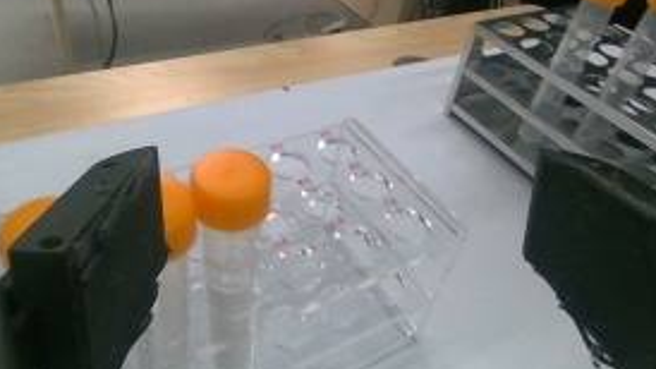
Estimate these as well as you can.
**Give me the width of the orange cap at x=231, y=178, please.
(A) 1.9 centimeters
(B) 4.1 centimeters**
A

